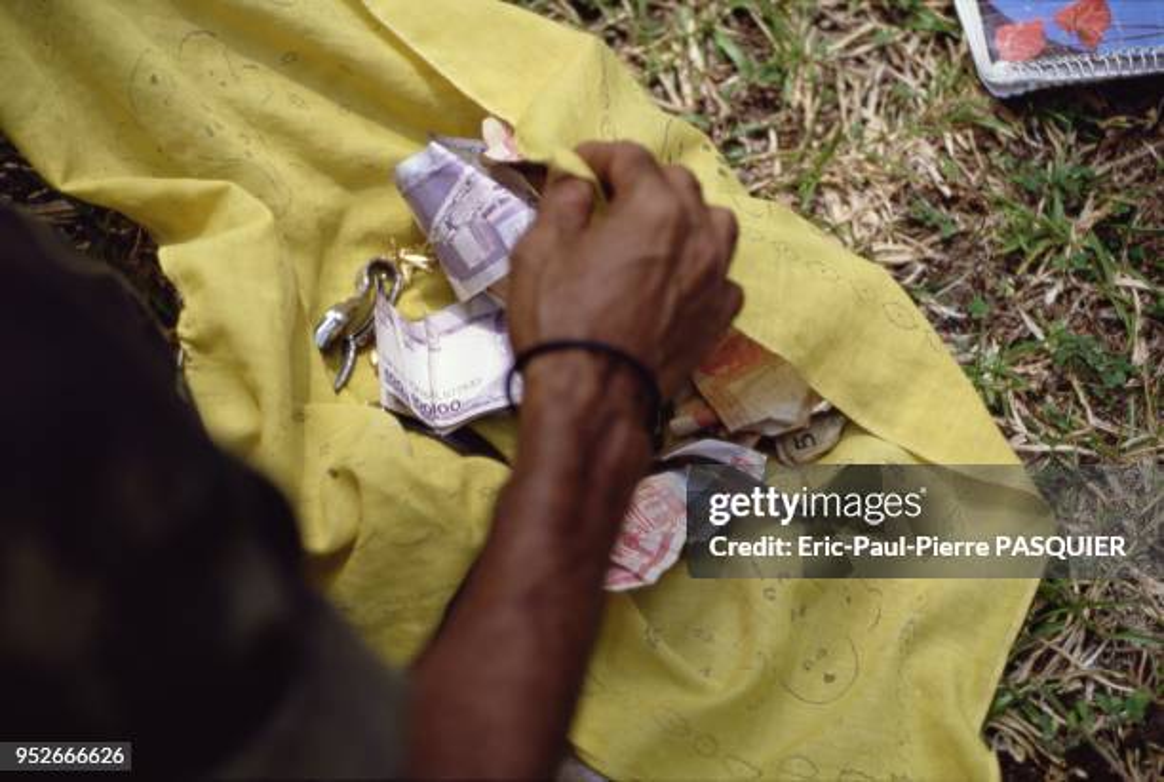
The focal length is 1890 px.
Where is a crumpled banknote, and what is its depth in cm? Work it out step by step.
Location: (466, 210)
Edge pixels: (436, 139), (497, 282)
Apparent size = sqrt((497 - 436)**2 + (282 - 139)**2) = 155 px
Physical size ~ 8.0 cm
Depth = focal length * physical size / apparent size = 1890 * 8.0 / 155 = 97.5 cm
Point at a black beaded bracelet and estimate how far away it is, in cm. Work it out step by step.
Location: (603, 351)
Edge pixels: (522, 351), (662, 400)
Apparent size = sqrt((662 - 522)**2 + (400 - 351)**2) = 148 px
Physical size ~ 6.6 cm
Depth = focal length * physical size / apparent size = 1890 * 6.6 / 148 = 84.3 cm
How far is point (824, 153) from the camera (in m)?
1.189
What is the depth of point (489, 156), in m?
0.995
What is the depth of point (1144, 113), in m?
1.209
